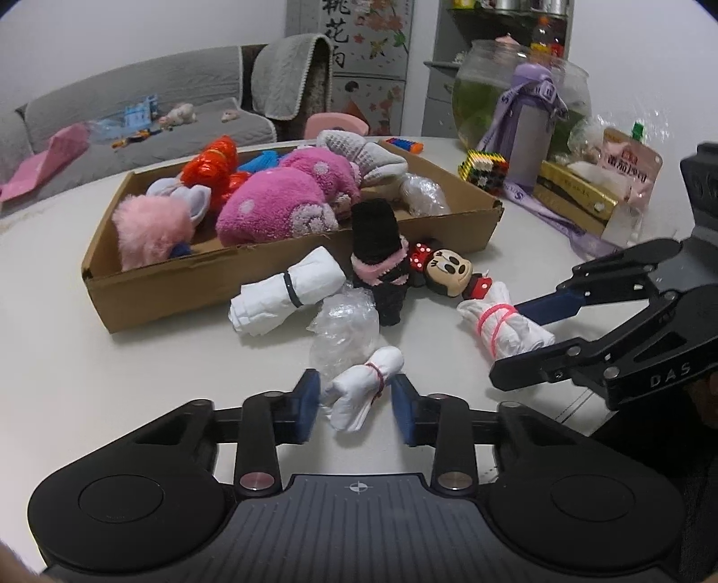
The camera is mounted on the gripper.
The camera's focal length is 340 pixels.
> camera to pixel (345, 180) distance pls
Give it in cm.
Maybe 25.9 cm.
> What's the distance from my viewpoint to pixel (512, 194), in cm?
Depth: 42.4 cm.
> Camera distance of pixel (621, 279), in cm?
16.0 cm, roughly.
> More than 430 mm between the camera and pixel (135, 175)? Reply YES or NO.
NO
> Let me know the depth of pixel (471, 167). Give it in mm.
It's roughly 405 mm from the lens.
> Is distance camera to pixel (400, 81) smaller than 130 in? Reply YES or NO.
YES
